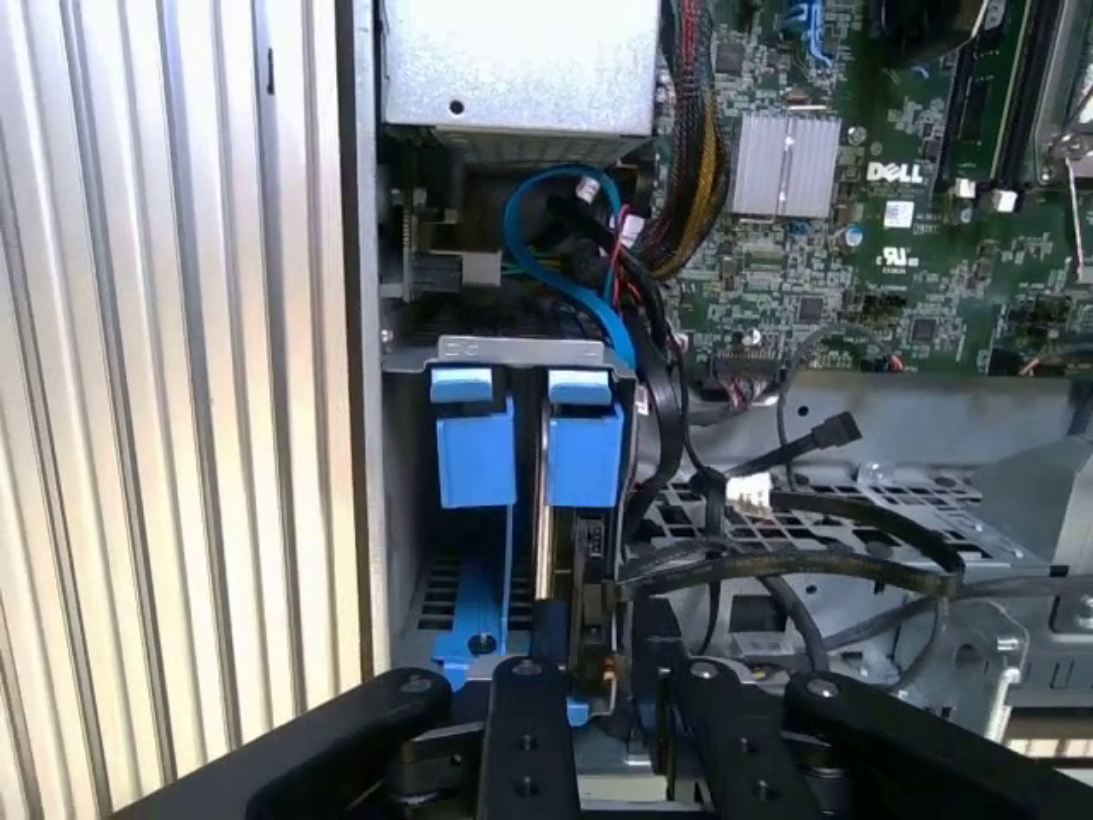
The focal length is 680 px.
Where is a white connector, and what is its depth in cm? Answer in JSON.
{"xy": [745, 494], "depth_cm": 20.6}
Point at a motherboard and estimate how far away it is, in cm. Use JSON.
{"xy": [916, 229], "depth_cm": 30.9}
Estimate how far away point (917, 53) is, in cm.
24.3
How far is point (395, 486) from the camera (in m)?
0.21
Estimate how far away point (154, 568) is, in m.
0.36
